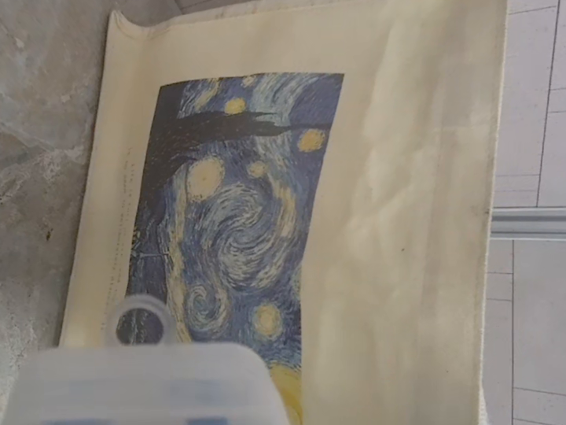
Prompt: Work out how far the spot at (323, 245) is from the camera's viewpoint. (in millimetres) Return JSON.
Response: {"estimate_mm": 303}

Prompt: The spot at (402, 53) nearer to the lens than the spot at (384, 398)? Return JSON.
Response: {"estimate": false}

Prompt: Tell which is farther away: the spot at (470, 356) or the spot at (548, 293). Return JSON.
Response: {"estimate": "spot at (548, 293)"}

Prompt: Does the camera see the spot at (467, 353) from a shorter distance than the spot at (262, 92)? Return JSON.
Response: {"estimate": true}

